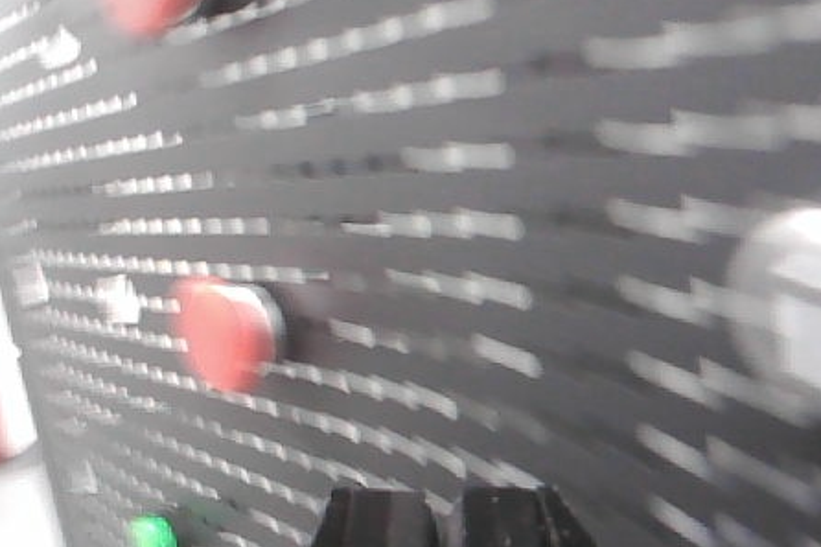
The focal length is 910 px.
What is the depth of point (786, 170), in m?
0.168
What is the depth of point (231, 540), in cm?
39.7
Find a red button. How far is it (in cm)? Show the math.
Position in the image: (227, 323)
Edge pixels: (227, 282), (227, 391)
Size in the image = 391 - 282 = 109 px
True size: about 4.1 cm
Depth = focal length * true size / size in the image = 910 * 4.1 / 109 = 34.2 cm
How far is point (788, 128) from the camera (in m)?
0.165
